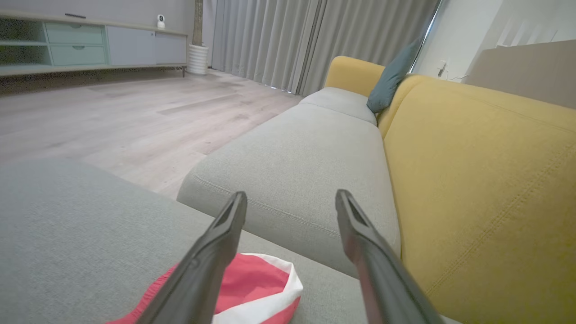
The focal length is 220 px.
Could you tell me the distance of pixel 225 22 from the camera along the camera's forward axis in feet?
11.05

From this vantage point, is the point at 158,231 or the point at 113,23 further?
the point at 113,23

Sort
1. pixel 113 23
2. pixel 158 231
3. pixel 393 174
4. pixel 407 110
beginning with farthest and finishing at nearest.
pixel 113 23, pixel 407 110, pixel 393 174, pixel 158 231

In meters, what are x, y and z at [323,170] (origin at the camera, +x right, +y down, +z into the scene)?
(0.098, -0.027, 0.624)

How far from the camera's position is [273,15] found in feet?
10.31

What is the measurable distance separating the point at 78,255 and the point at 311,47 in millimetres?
3607

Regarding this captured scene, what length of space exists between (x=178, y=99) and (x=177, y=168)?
1.22 metres

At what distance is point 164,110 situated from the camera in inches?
67.11

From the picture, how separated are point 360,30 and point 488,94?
9.905 feet

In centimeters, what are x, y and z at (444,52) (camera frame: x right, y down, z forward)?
(131.2, -107.3, 180.8)

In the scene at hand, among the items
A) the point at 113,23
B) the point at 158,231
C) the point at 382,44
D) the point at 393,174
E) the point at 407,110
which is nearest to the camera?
the point at 158,231

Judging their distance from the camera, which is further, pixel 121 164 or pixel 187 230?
pixel 121 164

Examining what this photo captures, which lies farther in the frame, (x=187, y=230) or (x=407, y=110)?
(x=407, y=110)

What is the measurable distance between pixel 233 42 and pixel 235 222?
4117 millimetres

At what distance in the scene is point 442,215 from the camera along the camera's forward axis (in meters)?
0.43

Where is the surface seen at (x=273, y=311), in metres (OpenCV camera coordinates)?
(-0.015, 0.126, 0.212)

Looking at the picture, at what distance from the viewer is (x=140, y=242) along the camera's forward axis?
0.977ft

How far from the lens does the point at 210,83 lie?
2.84 meters

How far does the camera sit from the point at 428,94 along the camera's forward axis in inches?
34.81

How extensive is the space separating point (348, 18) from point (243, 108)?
2.03 m

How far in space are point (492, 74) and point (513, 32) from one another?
1.165 feet

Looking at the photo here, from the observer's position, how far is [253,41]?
11.083 ft

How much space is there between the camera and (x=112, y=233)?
0.986 ft
